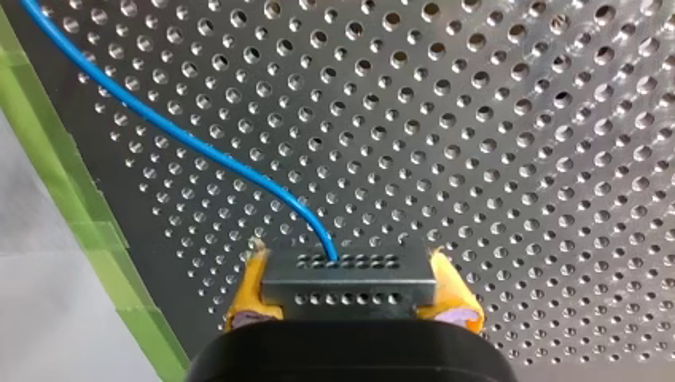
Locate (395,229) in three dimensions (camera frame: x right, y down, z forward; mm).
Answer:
(38, 17, 322)

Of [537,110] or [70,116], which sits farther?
[70,116]

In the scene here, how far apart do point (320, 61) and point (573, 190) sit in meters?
0.167

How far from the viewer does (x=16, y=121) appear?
32.2cm

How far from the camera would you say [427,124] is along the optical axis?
277 mm

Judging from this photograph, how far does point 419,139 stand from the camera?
0.283 metres

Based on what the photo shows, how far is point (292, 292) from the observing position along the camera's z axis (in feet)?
0.372

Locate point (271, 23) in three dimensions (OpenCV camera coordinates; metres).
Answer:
(-0.037, -0.098, 0.260)

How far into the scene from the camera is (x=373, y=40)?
0.256 metres

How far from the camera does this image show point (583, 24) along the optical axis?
0.236 meters

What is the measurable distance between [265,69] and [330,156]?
65 mm

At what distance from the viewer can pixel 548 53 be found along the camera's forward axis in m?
0.246

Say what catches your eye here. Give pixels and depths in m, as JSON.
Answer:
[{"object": "connector", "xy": [347, 290], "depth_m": 0.113}, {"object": "green tape", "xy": [56, 177], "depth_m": 0.343}, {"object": "perforated table", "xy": [543, 120], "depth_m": 0.268}]

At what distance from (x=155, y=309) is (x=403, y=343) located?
373 mm

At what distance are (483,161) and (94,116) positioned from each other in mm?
246

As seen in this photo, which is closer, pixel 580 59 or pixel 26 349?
pixel 580 59

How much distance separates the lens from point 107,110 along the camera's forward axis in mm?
306

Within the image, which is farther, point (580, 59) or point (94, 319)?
point (94, 319)
